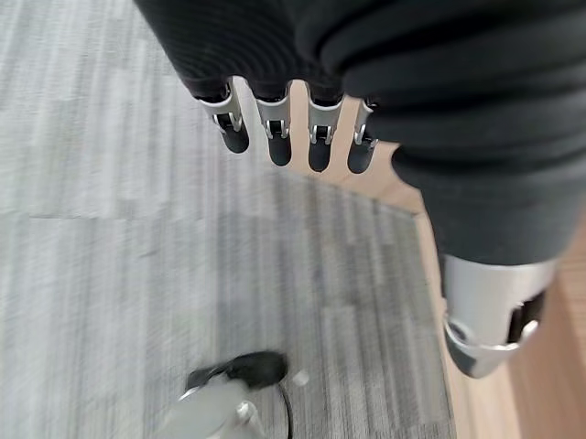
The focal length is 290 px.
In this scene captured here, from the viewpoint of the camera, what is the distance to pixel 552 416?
0.59 meters

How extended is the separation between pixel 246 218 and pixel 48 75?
1.670 ft

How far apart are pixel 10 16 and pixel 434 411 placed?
1.25 metres

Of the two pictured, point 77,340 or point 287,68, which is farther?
point 77,340

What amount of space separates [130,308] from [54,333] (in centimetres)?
11.8

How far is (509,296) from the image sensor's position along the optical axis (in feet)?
0.20

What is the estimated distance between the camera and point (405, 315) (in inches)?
25.27

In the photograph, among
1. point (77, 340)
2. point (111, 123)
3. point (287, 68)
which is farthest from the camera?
point (111, 123)

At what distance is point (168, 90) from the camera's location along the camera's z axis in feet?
2.16

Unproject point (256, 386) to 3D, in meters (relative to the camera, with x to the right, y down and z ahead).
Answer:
(-0.079, 0.282, 0.535)

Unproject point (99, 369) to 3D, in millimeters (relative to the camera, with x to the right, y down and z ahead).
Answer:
(-339, 229, 488)

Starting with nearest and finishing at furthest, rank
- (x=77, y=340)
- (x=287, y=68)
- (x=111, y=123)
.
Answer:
(x=287, y=68) < (x=77, y=340) < (x=111, y=123)

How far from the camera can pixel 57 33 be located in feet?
2.07

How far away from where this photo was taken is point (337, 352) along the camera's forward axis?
0.59 metres

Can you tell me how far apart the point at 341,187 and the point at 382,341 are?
13.99 inches

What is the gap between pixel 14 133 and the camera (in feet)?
1.81

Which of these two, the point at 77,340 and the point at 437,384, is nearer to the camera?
the point at 77,340

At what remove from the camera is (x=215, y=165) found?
2.086ft

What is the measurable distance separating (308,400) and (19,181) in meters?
0.68

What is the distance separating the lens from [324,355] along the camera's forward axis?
57.9 centimetres

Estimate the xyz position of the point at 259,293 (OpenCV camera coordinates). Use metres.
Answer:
(-0.081, 0.118, 0.582)

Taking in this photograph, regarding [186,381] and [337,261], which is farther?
[337,261]

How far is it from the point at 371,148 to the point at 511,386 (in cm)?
68.4
